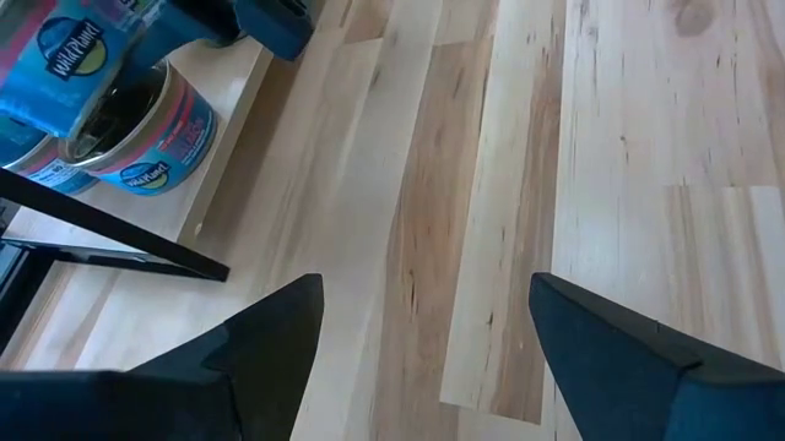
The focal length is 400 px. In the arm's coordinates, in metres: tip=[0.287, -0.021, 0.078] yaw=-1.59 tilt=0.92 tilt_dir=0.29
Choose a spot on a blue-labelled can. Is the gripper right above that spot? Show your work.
Blue-labelled can: at (66, 37)
Going straight down, the gripper lands at: (490, 354)
Offset right in the picture ~ -0.155 m
Offset up in the picture ~ 0.129 m
Picture right, in the arm's axes = (cos(yaw), sin(yaw)) = (cos(-1.59), sin(-1.59)) = (-0.019, -1.000)
Picture up, in the arm's axes = (-sin(yaw), cos(yaw)) = (1.000, -0.019)
Move = offset right * picture right + offset up * picture up = -0.155 * (-0.019, -1.000) + 0.129 * (1.000, -0.019) = (0.132, 0.153) m
Target = tip + move = (0.287, -0.021) + (0.132, 0.153) = (0.419, 0.132) m
Length of the move = sqrt(0.132**2 + 0.153**2) = 0.202 m
Lined up (within 0.02 m)? 0.202 >= 0.02, so no
